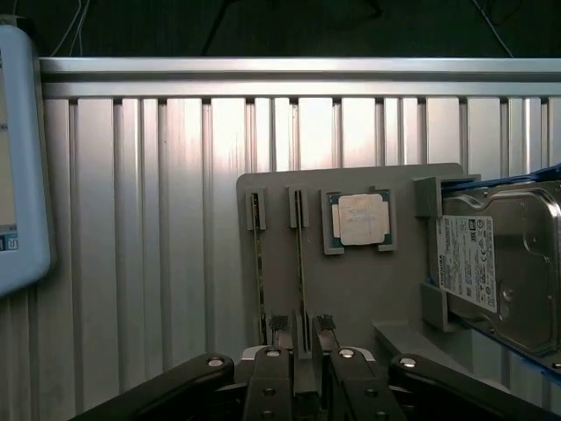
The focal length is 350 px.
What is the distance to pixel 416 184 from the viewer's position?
0.31 m

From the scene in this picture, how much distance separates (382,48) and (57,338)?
1.21 m

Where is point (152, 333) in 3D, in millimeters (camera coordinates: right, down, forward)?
(-115, 111, 310)

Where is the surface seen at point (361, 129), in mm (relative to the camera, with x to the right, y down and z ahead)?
(75, -75, 322)

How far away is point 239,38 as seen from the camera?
3.765ft

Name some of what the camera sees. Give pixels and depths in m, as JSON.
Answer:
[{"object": "ram", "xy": [301, 271], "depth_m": 0.298}, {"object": "tray", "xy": [350, 290], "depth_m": 0.309}]

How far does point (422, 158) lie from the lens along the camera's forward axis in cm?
32.3

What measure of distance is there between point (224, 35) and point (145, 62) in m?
0.95

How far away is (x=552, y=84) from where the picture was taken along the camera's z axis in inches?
12.97

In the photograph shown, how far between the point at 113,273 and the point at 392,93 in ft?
1.00

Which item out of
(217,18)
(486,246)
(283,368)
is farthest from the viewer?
(217,18)

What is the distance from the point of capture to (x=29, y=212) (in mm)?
275

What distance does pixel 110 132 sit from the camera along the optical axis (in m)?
0.31

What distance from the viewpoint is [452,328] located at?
0.905 feet

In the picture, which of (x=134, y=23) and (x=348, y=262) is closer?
(x=348, y=262)

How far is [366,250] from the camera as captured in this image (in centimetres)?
31.0

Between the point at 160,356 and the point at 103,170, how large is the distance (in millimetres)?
176
